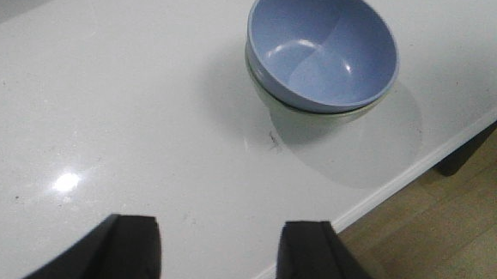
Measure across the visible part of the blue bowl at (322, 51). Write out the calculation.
Actual size ~ 12.9 cm
Edge pixels: (246, 46), (396, 46)
Apparent size = 396 - 246 = 150 px
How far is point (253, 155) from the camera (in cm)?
38.6
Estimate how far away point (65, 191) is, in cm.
37.5
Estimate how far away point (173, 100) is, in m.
0.417
